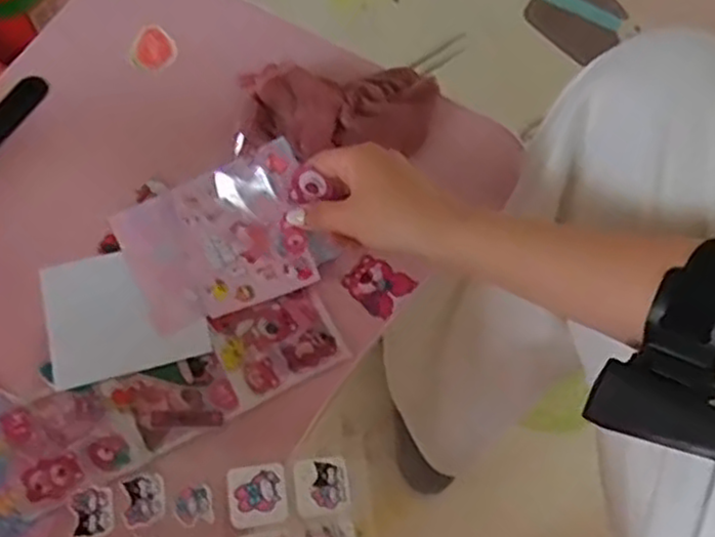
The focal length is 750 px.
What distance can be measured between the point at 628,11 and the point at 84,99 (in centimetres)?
71.9

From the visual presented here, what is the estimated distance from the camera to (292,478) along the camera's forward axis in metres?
0.400

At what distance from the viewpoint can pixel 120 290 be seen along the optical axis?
51.9cm

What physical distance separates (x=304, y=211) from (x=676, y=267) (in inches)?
9.35

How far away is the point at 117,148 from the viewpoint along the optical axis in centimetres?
55.8

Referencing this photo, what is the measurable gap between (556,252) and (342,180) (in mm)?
153

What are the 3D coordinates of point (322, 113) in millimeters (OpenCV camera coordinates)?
(-25, -111, 538)

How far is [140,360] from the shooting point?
500 mm

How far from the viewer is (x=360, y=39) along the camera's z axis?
954 millimetres

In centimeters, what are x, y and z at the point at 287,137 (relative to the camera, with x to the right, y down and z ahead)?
(-5.2, -9.7, 55.9)

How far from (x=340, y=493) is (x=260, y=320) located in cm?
15.0

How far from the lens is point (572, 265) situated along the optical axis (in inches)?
15.21

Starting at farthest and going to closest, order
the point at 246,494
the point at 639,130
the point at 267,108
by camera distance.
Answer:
1. the point at 267,108
2. the point at 639,130
3. the point at 246,494

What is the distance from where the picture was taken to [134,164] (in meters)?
0.554

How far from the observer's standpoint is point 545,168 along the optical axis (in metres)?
0.481

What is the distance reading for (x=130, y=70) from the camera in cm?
59.1

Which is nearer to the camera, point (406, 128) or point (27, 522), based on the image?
point (27, 522)

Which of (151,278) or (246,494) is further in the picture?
(151,278)

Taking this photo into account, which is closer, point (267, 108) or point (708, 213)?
point (708, 213)

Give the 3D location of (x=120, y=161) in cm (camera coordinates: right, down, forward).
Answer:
(-17.5, -7.9, 55.4)

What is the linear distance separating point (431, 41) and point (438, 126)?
0.414 metres

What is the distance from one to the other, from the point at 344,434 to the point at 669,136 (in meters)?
0.433

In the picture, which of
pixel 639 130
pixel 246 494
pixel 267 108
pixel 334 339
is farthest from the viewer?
pixel 267 108
